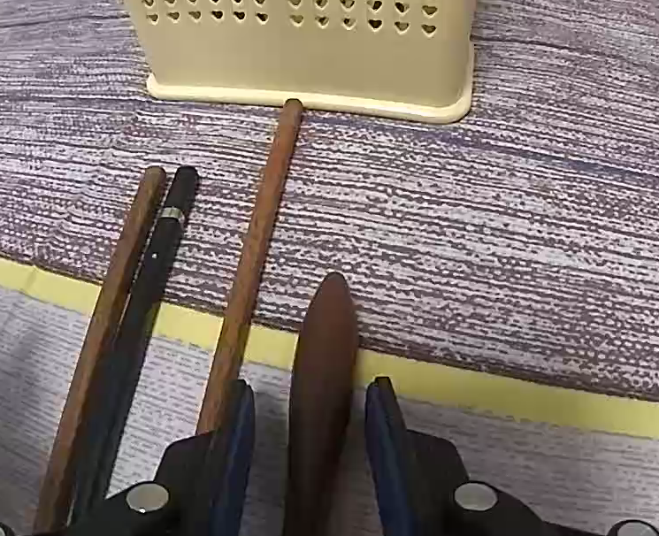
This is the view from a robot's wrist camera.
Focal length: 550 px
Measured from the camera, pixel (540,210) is 0.164 meters away.
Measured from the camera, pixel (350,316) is 0.141 meters away.
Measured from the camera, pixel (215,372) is 0.135 meters away.
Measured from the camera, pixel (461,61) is 0.176 meters away.
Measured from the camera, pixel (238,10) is 0.174 meters away.
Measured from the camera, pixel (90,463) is 0.122 meters away.
